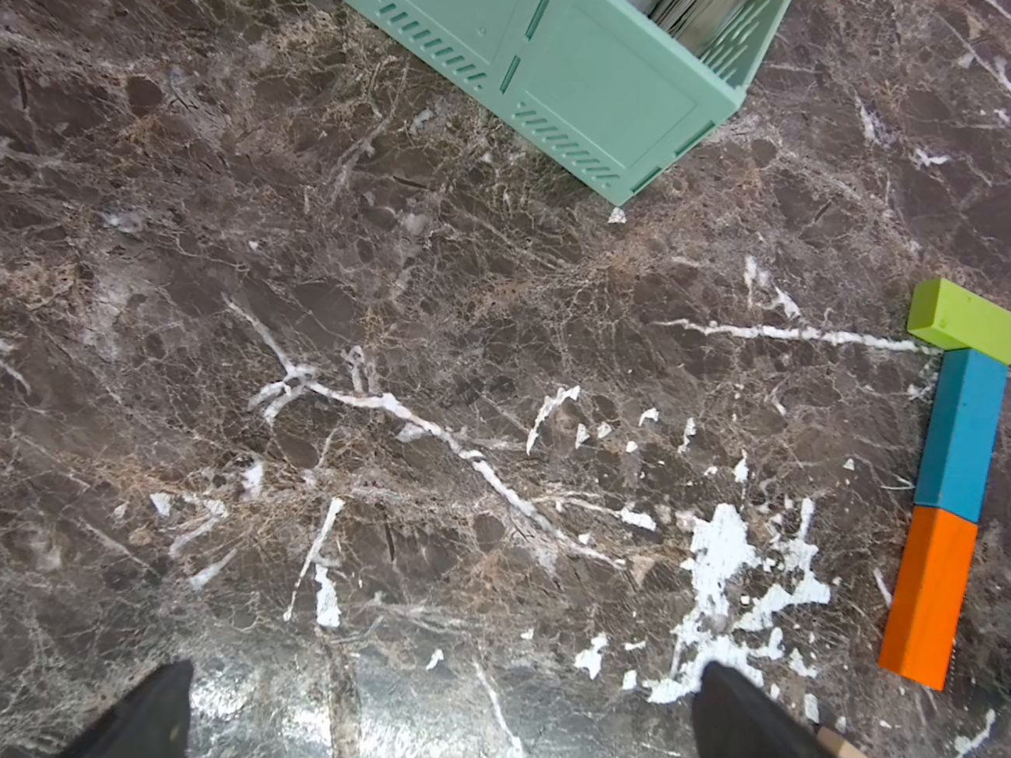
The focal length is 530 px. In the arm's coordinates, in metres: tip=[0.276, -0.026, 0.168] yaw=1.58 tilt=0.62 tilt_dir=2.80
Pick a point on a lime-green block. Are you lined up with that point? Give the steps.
Lime-green block: at (954, 318)
Going straight down, the gripper lands at: (365, 550)
Gap right in the image ≈ 0.333 m
Gap up in the image ≈ 0.115 m
Image right, in the arm's axes = (cos(yaw), sin(yaw)) = (cos(1.58), sin(1.58)) = (-0.009, 1.000)
Image up, in the arm's axes = (-sin(yaw), cos(yaw)) = (-1.000, -0.009)
Move = gap right * image right + gap up * image up = 0.333 * (-0.009, 1.000) + 0.115 * (-1.000, -0.009) = (-0.118, 0.332) m
New position = tip + move = (0.276, -0.026) + (-0.118, 0.332) = (0.158, 0.306) m
Distance to move = sqrt((-0.118)^2 + 0.332^2) = 0.352 m
Lined up (within 0.02 m)? 0.352 >= 0.02, so no
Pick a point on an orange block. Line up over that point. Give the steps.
Orange block: at (943, 537)
Going straight down, the gripper lands at: (365, 550)
Gap right in the image ≈ 0.316 m
Gap up in the image ≈ -0.001 m
Image right, in the arm's axes = (cos(yaw), sin(yaw)) = (cos(1.58), sin(1.58)) = (-0.009, 1.000)
Image up, in the arm's axes = (-sin(yaw), cos(yaw)) = (-1.000, -0.009)
Move = gap right * image right + gap up * image up = 0.316 * (-0.009, 1.000) + (-0.001) * (-1.000, -0.009) = (-0.002, 0.316) m
New position = tip + move = (0.276, -0.026) + (-0.002, 0.316) = (0.274, 0.290) m
Distance to move = sqrt((-0.002)^2 + 0.316^2) = 0.316 m
Already lined up (within 0.02 m)? 0.316 >= 0.02, so no
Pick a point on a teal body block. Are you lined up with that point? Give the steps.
Teal body block: at (969, 390)
Going straight down, the gripper lands at: (365, 550)
Gap right in the image ≈ 0.341 m
Gap up in the image ≈ 0.076 m
Image right, in the arm's axes = (cos(yaw), sin(yaw)) = (cos(1.58), sin(1.58)) = (-0.009, 1.000)
Image up, in the arm's axes = (-sin(yaw), cos(yaw)) = (-1.000, -0.009)
Move = gap right * image right + gap up * image up = 0.341 * (-0.009, 1.000) + 0.076 * (-1.000, -0.009) = (-0.079, 0.340) m
New position = tip + move = (0.276, -0.026) + (-0.079, 0.340) = (0.197, 0.314) m
Distance to move = sqrt((-0.079)^2 + 0.340^2) = 0.349 m
Lined up (within 0.02 m)? 0.349 >= 0.02, so no
